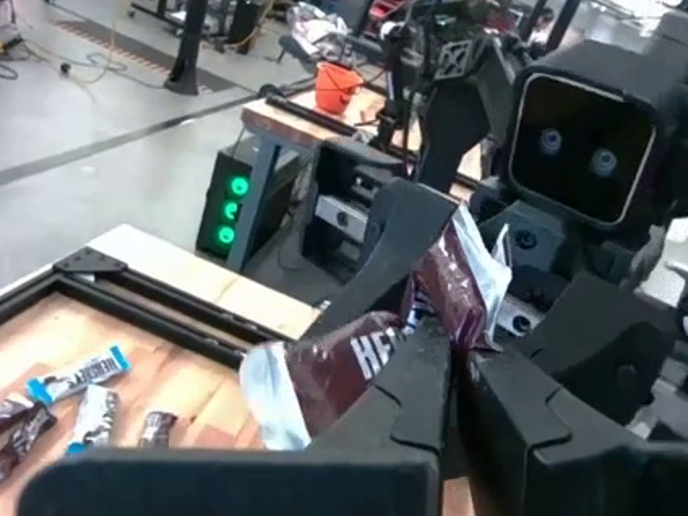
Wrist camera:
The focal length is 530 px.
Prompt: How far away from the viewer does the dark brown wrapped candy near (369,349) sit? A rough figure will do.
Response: 11 centimeters

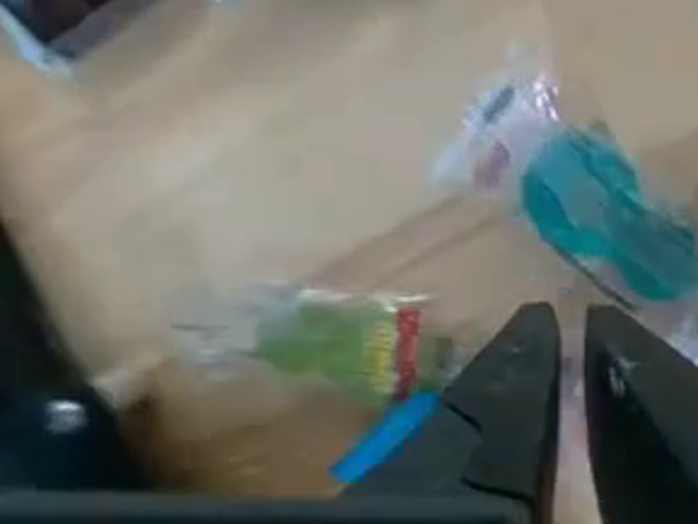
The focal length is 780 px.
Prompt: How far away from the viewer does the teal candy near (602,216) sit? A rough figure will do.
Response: 17 centimeters

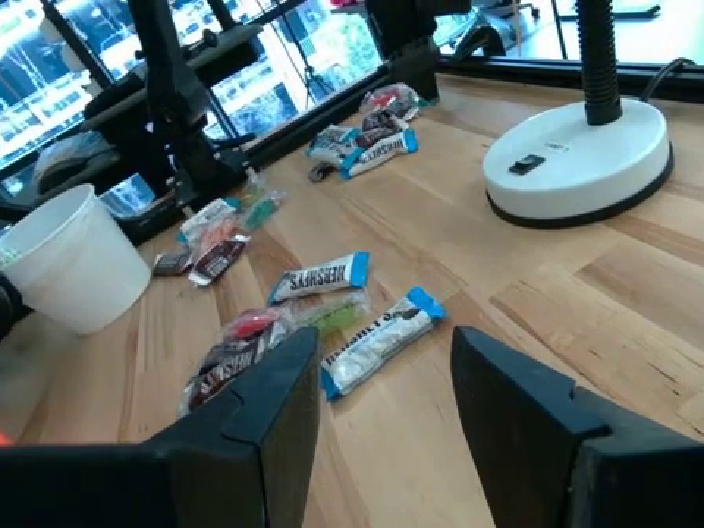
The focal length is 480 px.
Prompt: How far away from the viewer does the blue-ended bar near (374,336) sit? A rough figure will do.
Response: 30 centimeters

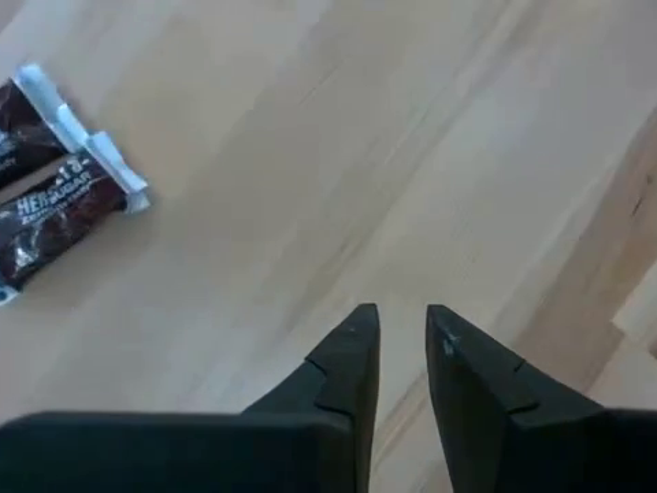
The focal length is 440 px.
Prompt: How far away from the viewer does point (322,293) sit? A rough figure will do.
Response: 19 centimeters

